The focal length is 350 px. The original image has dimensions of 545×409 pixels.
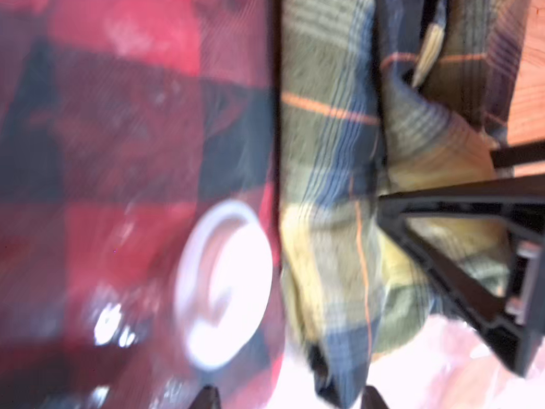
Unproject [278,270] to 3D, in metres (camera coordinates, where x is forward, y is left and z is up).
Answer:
(0.156, -0.003, -0.027)

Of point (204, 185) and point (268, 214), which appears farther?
point (268, 214)

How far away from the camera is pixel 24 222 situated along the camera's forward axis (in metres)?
0.092

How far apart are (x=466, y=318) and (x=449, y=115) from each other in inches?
3.38

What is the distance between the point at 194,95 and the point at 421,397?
10.09 inches

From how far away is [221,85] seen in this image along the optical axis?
0.122 metres

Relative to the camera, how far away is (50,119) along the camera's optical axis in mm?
91

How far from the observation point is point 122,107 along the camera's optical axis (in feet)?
0.330

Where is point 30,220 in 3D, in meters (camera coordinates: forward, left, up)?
(0.093, 0.062, -0.004)

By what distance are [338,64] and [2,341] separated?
133 mm

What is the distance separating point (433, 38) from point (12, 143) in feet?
0.580

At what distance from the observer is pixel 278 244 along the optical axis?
15.1 cm

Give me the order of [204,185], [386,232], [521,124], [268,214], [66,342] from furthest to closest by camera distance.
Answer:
[521,124] → [386,232] → [268,214] → [204,185] → [66,342]

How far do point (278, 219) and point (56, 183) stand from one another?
0.263ft

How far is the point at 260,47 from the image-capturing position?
0.440 feet

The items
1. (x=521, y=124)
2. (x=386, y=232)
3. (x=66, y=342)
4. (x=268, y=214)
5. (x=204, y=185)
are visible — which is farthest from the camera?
(x=521, y=124)

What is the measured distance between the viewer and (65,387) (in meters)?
0.104

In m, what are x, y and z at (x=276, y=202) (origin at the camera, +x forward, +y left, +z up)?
(0.148, -0.002, 0.001)

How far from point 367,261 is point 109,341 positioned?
10.8 cm

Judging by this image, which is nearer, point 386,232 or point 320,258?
point 320,258

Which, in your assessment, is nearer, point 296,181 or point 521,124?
point 296,181

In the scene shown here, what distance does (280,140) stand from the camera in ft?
0.471

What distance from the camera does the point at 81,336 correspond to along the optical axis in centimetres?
10.5
